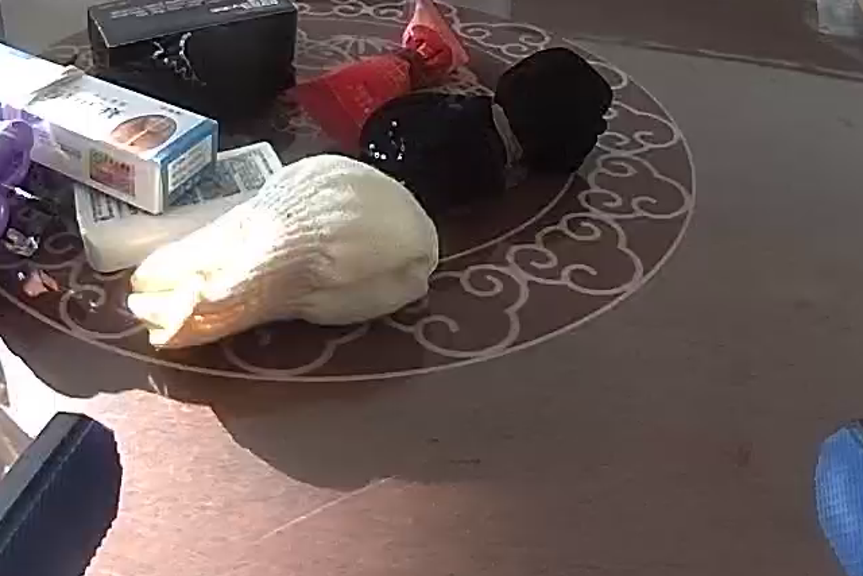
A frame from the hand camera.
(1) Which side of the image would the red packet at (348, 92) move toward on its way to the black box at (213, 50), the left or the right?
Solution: left
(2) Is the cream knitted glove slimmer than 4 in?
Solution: Yes
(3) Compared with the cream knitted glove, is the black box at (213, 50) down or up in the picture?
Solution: up
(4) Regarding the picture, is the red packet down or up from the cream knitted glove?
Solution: up
